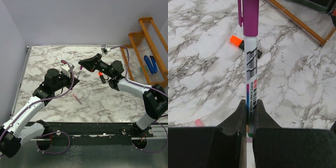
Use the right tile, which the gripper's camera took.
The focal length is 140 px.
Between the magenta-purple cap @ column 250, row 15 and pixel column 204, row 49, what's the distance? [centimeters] I'd say 34.9 cm.
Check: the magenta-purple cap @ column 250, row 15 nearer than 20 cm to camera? yes
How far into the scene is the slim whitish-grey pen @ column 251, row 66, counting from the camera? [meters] 0.106 m.
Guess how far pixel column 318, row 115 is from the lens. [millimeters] I'd estimate 405 mm.
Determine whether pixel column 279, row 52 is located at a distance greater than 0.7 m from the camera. no
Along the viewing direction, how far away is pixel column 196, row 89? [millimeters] 362 mm or so.
